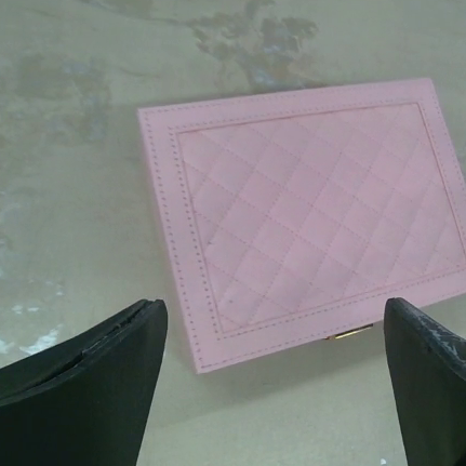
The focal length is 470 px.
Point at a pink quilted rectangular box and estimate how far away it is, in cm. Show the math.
Pixel: (315, 207)
Edges: (284, 94), (346, 330)
Apparent span = √((346 - 284)² + (330 - 94)²) = 244 px
Real span ≈ 16.7 cm
Depth = focal length × real span / apparent span = 470 × 16.7 / 244 = 32.2 cm
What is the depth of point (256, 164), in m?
0.309
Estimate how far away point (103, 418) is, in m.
0.100
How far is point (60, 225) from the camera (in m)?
0.363
